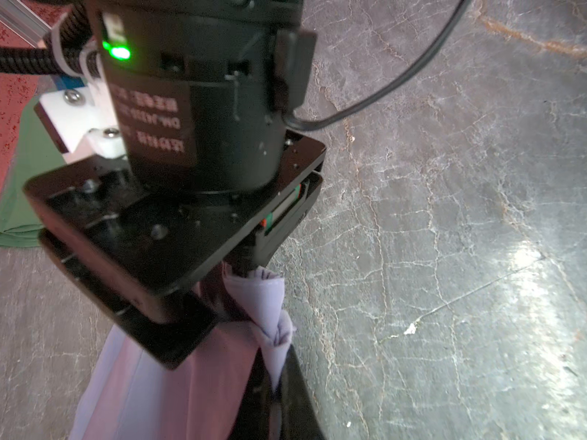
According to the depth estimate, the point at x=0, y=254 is 29.3 cm from the camera.
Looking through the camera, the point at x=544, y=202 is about 15.1 cm away.
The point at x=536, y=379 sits 13.3 cm from the camera.
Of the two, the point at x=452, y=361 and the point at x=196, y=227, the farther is the point at x=452, y=361.
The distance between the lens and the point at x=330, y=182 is 19.2 cm.
